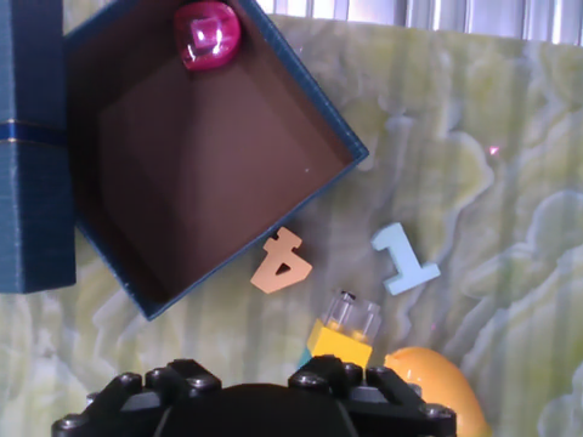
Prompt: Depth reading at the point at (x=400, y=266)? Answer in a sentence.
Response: The range from the camera to the point at (x=400, y=266) is 34.5 cm.

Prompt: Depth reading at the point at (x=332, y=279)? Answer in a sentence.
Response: Measured from the camera, the point at (x=332, y=279) is 35.5 cm away.

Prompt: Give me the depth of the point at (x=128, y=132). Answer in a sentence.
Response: In camera coordinates, the point at (x=128, y=132) has a depth of 34.7 cm.

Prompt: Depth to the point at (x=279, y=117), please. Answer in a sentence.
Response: The camera depth at the point at (x=279, y=117) is 35.2 cm.

